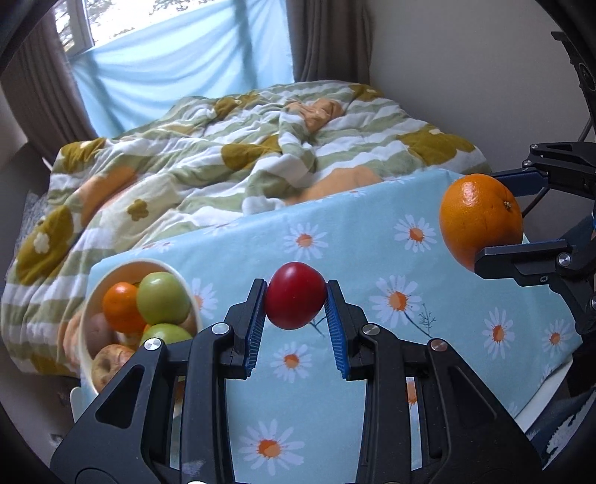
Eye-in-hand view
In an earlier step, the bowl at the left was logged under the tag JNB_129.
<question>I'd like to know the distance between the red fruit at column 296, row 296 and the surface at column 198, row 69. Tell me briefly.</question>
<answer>Around 142.8 cm.</answer>
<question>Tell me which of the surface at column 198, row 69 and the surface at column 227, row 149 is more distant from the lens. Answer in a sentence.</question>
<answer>It would be the surface at column 198, row 69.</answer>
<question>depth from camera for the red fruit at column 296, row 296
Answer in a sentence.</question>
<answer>I'd estimate 10.4 cm.</answer>
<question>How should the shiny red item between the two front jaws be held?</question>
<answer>Grip it gently but steadily so it doesn't get crushed or slip out.</answer>
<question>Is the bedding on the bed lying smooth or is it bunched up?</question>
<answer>The bedding is bunched up and wrinkled.</answer>
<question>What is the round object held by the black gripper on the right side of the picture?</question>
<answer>An orange</answer>
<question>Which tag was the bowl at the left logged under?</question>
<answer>The bowl was logged under the tag JNB_129.</answer>
